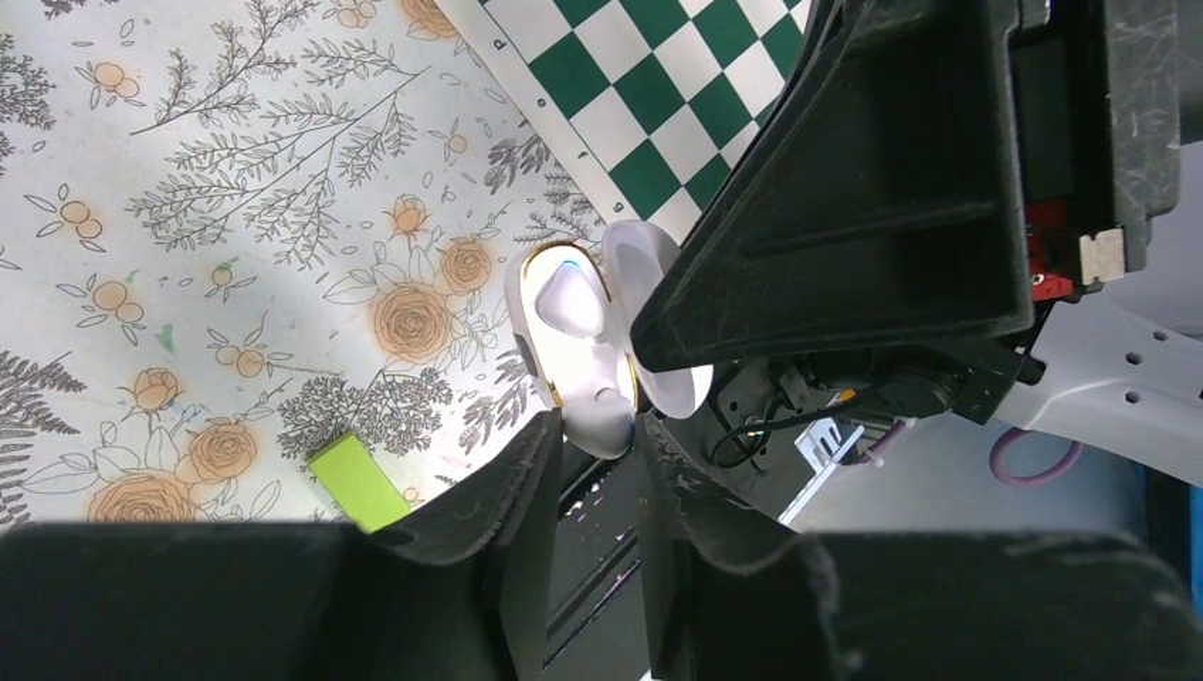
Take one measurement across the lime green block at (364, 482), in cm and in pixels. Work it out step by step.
Actual span ≈ 2.6 cm
Edges: (337, 503), (381, 469)
Apparent span = √((381 − 337)² + (503 − 469)²) = 56 px
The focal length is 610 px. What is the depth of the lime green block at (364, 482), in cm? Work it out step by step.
Distance = focal length × actual span / apparent span = 610 × 2.6 / 56 = 28.3 cm
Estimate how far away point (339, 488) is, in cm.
29.5
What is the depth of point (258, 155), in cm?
28.6
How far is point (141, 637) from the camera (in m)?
0.030
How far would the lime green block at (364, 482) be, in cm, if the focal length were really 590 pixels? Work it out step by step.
Distance = focal length × actual span / apparent span = 590 × 2.6 / 56 = 27.4 cm
